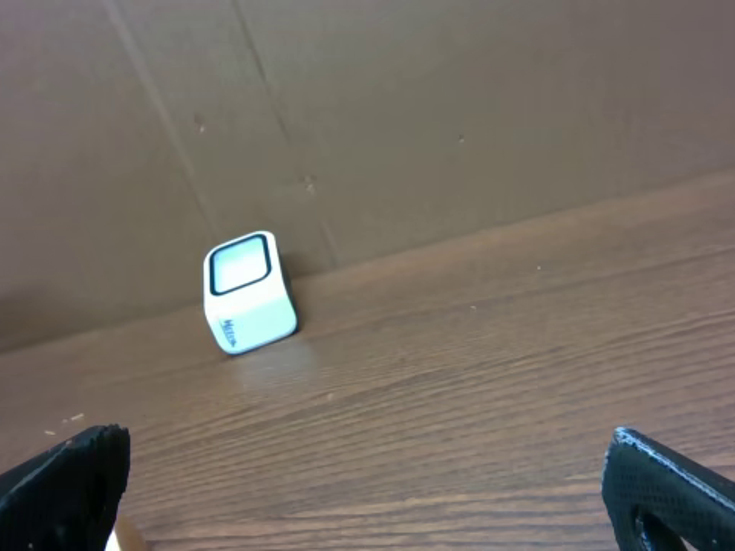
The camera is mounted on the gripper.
Query: depth from camera for the spot at 276,268
Use cm. Reply in plain English.
Result: 54.7 cm from the camera.
Query: Say the depth of the spot at 642,484. Use cm. Reply in plain English.
Result: It's about 8.2 cm away.
Query: How far away from the viewer does the spot at 524,371 sit? Use cm. Reply in plain English.
Result: Estimated at 37.8 cm.
Query: Depth estimate for the spot at 40,71, please. Use cm. Reply in plain English.
Result: I'd say 59.4 cm.
Query: Seen from the camera, which is farther off, the spot at 20,472 or the spot at 372,285? Reply in plain English.
Result: That's the spot at 372,285.
Query: i need the depth for the spot at 337,211
Use cm. Reply in plain English.
Result: That's 63.9 cm.
